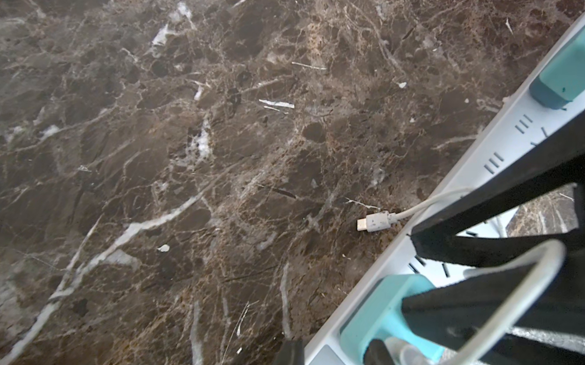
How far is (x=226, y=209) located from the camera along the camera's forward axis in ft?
0.66

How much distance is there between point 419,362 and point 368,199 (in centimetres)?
12.5

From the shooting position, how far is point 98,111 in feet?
0.72

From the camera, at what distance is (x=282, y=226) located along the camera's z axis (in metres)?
0.20

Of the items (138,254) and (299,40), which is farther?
(299,40)

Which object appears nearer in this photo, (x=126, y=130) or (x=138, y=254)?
(x=138, y=254)

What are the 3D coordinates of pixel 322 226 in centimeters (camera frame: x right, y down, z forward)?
(2.1, 2.8, 19.7)

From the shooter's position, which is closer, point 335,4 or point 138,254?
point 138,254

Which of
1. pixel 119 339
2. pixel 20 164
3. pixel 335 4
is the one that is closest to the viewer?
pixel 119 339

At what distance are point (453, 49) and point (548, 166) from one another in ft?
0.68

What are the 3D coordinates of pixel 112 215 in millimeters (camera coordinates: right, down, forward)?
(-109, 19, 198)

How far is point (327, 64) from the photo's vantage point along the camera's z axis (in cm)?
23.9

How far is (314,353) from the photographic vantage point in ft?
0.48

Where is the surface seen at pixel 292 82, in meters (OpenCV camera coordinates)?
(0.002, -0.072, 0.232)

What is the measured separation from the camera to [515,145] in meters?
0.18

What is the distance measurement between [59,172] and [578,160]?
0.26 meters

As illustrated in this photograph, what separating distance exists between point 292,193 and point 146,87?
126 millimetres

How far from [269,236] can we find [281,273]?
0.077ft

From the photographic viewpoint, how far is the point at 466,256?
0.12 meters

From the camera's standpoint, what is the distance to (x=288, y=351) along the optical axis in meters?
0.09

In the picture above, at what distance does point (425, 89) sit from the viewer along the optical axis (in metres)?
0.23

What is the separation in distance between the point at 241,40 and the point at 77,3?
4.80 inches

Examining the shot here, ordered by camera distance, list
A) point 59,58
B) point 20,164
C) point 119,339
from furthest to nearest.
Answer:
point 59,58, point 20,164, point 119,339
